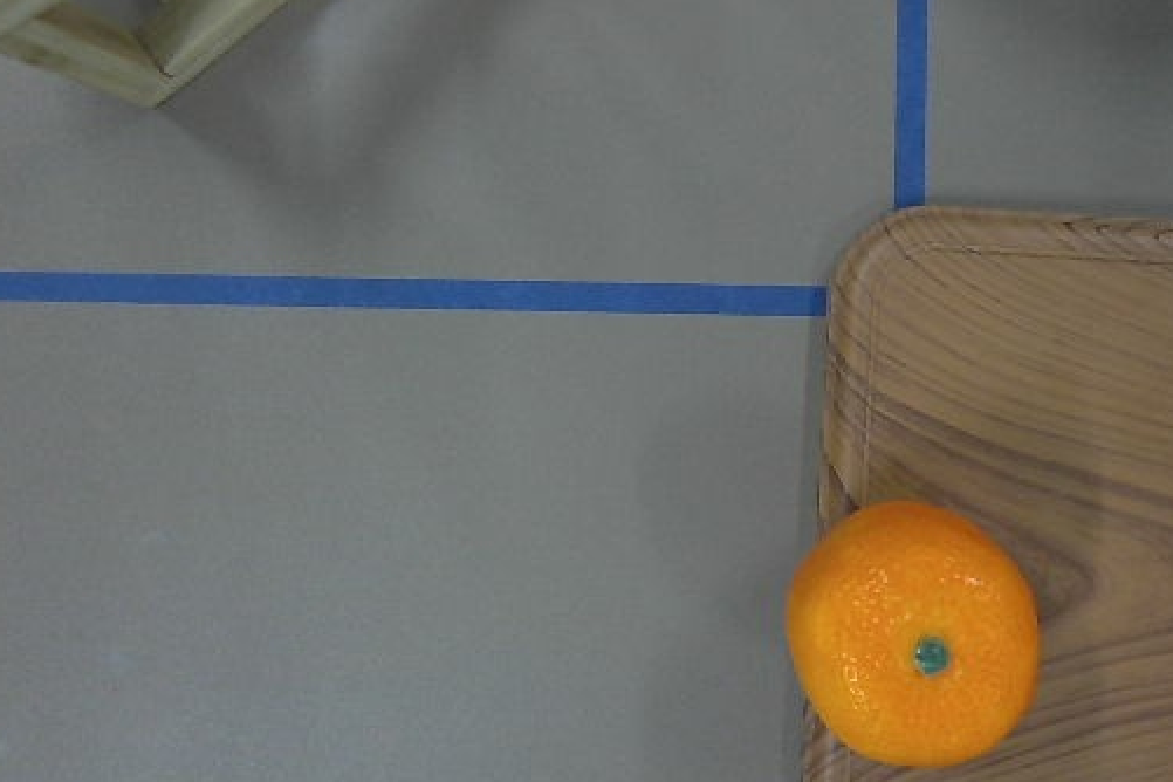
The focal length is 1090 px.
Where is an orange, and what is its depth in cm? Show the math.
Pixel: (916, 633)
Endpoints: (914, 502), (914, 766)
Apparent size = 766 - 502 = 264 px
Actual size ≈ 6.9 cm
Distance = focal length * actual size / apparent size = 1090 * 6.9 / 264 = 28.5 cm
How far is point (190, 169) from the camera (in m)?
0.36
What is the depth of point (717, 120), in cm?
35.7
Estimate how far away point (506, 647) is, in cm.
35.3
